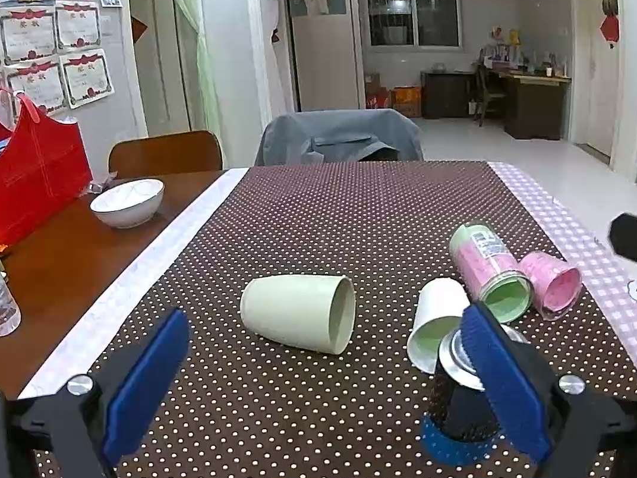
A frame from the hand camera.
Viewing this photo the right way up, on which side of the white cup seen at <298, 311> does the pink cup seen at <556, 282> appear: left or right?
right

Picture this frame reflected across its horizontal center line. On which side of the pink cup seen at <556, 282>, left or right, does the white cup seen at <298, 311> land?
left

